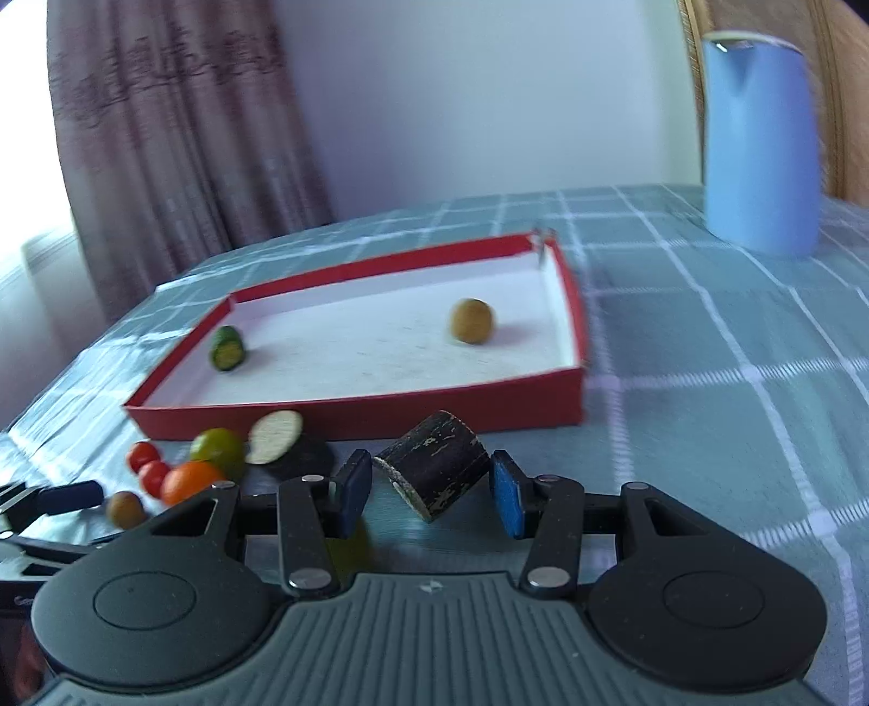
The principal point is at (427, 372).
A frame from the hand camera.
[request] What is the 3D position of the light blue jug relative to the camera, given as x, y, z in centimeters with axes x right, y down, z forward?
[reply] (31.6, -14.8, 29.8)
